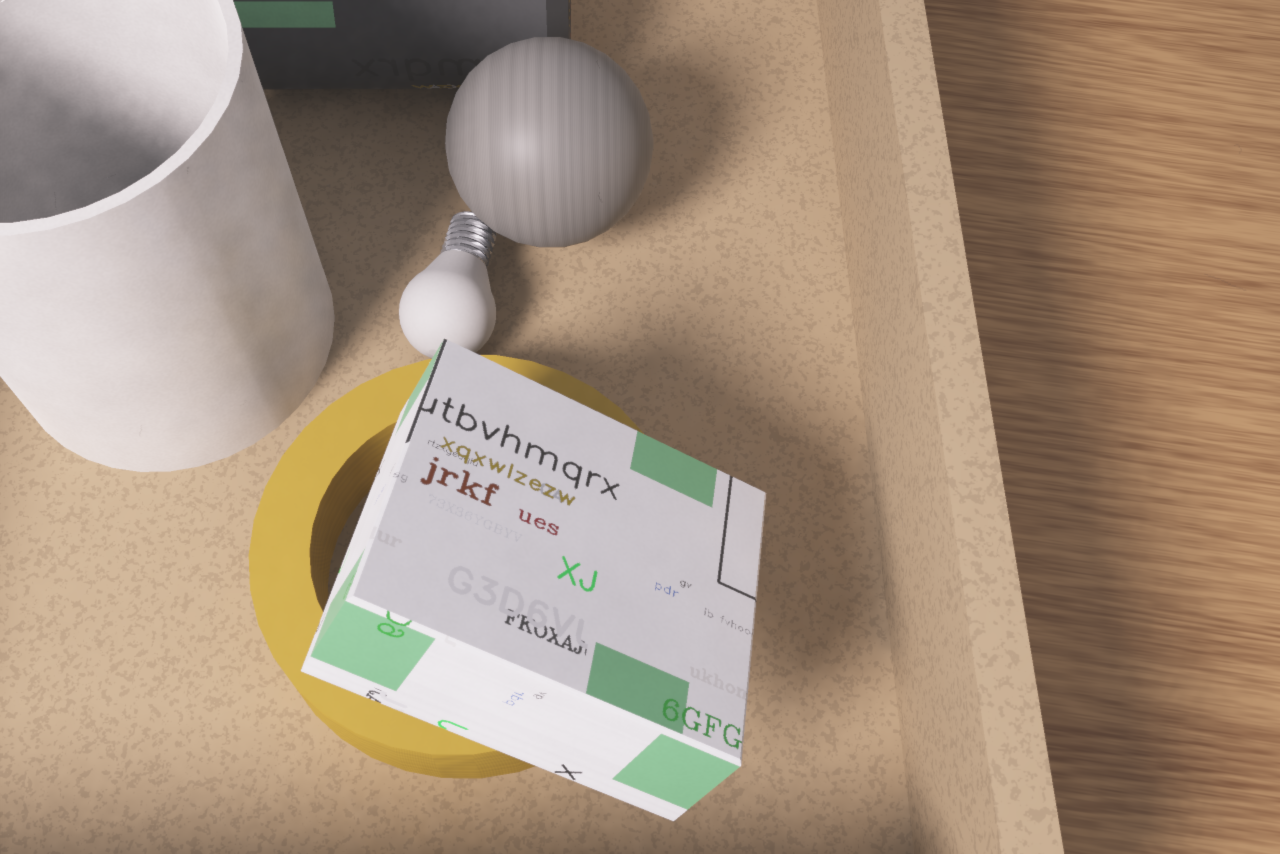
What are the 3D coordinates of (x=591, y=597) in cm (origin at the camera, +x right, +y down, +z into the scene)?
(-1.0, 3.4, 26.5)

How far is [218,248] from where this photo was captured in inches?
11.70

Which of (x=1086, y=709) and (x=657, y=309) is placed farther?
(x=657, y=309)

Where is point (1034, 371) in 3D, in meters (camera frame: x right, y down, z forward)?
(0.113, -0.016, 0.382)

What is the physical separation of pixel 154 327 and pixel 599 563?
117 mm

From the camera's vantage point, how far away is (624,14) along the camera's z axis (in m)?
0.44

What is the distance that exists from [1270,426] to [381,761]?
259 millimetres

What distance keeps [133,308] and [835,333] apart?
0.624ft

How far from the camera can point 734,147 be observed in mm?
413

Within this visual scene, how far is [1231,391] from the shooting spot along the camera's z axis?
0.38 m

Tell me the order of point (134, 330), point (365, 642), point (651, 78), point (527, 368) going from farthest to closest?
1. point (651, 78)
2. point (527, 368)
3. point (134, 330)
4. point (365, 642)

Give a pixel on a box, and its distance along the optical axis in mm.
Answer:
(551, 588), 261 mm

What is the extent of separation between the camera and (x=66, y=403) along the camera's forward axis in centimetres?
32.5

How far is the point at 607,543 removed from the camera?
27.6 cm

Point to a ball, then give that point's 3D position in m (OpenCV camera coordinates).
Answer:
(549, 142), at (-0.023, -0.072, 0.338)

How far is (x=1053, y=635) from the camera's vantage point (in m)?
0.34

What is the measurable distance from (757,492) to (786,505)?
2.02 inches

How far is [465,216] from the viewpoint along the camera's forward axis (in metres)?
0.38

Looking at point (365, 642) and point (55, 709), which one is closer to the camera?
point (365, 642)
